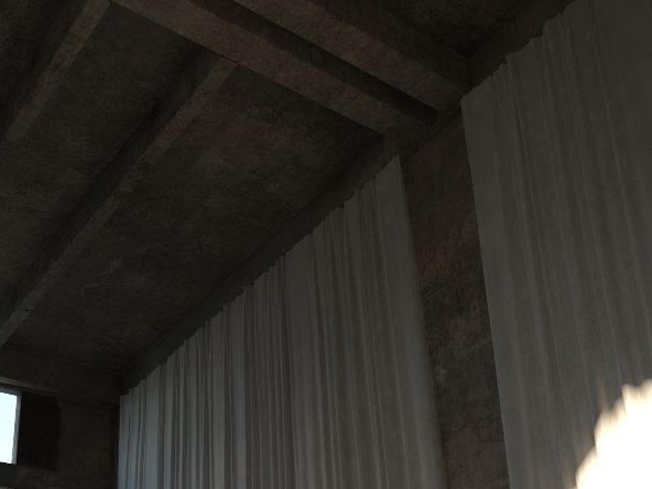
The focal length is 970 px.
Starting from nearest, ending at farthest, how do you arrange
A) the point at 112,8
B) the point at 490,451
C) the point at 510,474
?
the point at 510,474 → the point at 490,451 → the point at 112,8

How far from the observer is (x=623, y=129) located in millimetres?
9147

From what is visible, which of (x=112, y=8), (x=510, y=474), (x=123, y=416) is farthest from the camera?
(x=123, y=416)

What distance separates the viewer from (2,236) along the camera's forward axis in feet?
47.0

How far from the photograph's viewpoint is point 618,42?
9570 mm

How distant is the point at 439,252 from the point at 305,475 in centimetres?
314

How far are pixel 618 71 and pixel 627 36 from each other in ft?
1.10

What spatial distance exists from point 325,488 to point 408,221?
3267 mm

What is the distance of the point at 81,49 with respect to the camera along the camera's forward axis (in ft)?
38.0

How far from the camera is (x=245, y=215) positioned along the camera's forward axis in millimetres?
14123

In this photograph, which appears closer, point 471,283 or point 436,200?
point 471,283

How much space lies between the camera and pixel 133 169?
1238 cm

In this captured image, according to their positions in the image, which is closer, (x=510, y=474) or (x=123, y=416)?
(x=510, y=474)

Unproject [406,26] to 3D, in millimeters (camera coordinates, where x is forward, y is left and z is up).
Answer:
(11352, -900, 2337)

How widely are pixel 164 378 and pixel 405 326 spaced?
618 cm

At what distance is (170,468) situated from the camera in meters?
14.6

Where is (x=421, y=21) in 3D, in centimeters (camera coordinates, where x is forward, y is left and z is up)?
(1140, -107, 240)

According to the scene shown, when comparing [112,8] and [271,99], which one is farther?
[271,99]

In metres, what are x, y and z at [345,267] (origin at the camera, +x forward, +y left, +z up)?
(12.31, -0.24, -0.29)

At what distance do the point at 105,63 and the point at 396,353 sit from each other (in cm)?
459

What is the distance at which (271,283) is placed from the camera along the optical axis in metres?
13.8

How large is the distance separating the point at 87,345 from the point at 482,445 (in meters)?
9.30

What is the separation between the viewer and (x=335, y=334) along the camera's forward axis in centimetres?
1201
